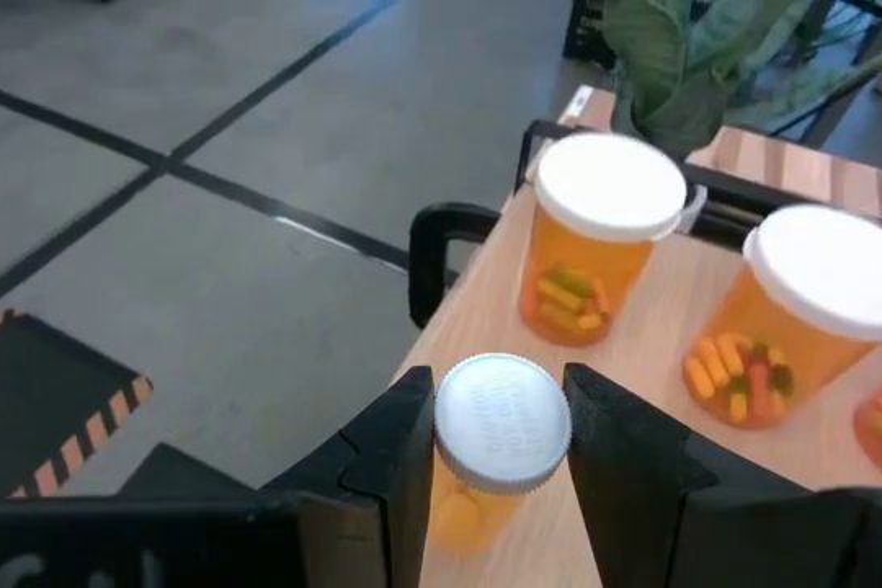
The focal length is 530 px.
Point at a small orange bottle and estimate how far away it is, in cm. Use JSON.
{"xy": [610, 182], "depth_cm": 15.6}
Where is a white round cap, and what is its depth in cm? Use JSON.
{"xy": [838, 268], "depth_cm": 13.7}
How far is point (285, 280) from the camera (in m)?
1.516
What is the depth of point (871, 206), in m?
0.479
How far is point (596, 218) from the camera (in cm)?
15.0
